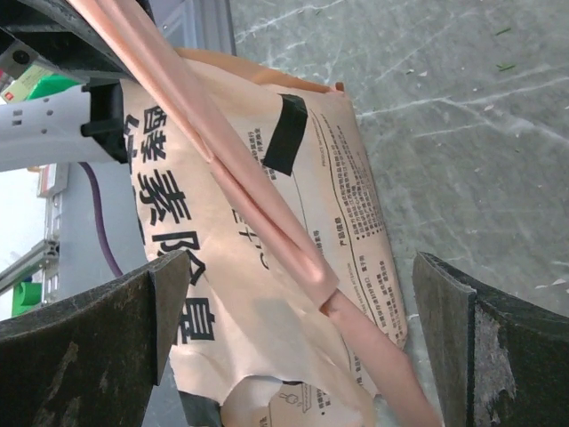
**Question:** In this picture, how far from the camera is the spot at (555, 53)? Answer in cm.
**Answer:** approximately 26 centimeters

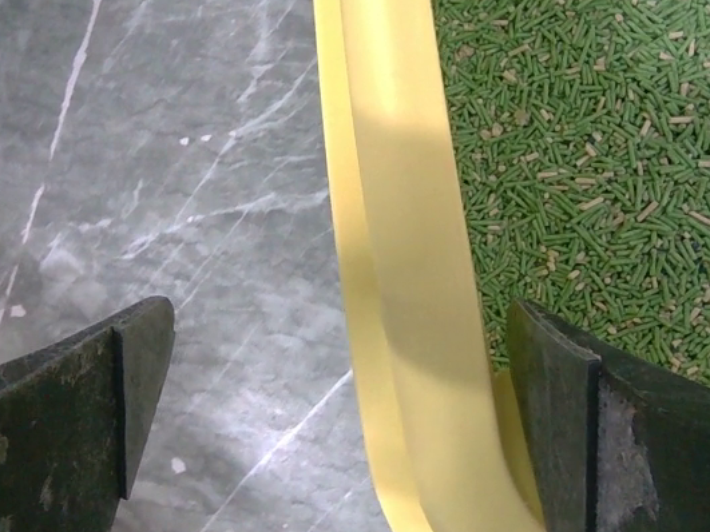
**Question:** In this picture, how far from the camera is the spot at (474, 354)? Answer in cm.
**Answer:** approximately 15 centimeters

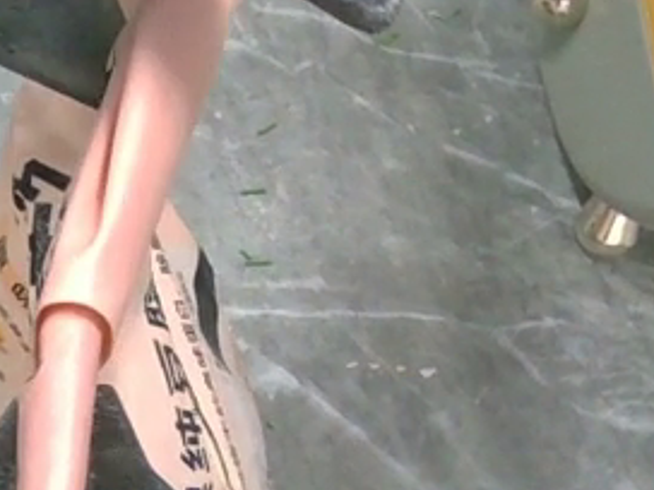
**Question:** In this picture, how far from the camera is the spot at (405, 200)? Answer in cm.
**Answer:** approximately 46 centimeters

